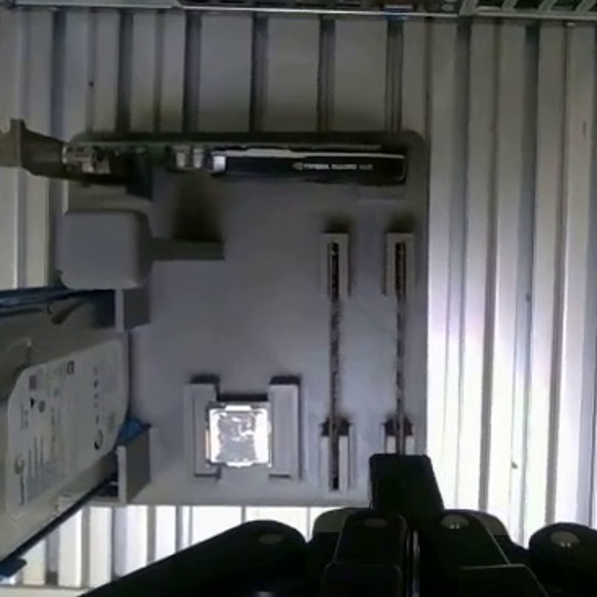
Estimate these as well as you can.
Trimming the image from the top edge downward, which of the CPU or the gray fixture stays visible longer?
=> The CPU
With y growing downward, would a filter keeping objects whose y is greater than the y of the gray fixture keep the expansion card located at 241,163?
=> No
